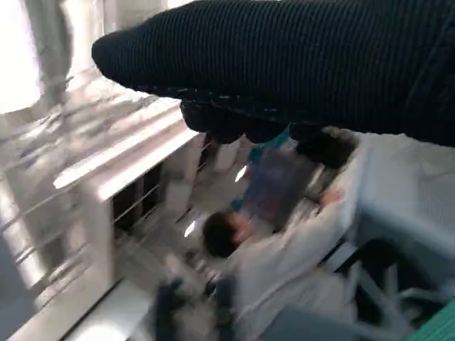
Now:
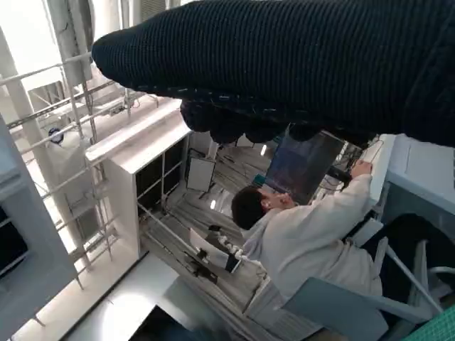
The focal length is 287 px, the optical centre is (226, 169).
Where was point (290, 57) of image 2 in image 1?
on the gripper
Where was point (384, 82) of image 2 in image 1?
on the gripper
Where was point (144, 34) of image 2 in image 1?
on the gripper
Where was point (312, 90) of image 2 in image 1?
on the gripper
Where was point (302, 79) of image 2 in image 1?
on the gripper
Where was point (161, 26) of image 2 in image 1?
on the gripper
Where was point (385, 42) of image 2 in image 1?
on the gripper
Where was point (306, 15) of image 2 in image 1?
on the gripper
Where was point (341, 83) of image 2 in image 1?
on the gripper
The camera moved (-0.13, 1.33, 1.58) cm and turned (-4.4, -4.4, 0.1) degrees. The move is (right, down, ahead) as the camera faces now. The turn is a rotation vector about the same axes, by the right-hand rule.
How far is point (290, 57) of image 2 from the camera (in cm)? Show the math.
In image 1: it moves with the camera, so can't triangulate
Depth by eye ~ 6.2 cm
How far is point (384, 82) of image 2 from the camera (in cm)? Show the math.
In image 1: it moves with the camera, so can't triangulate
Depth by eye ~ 5.5 cm
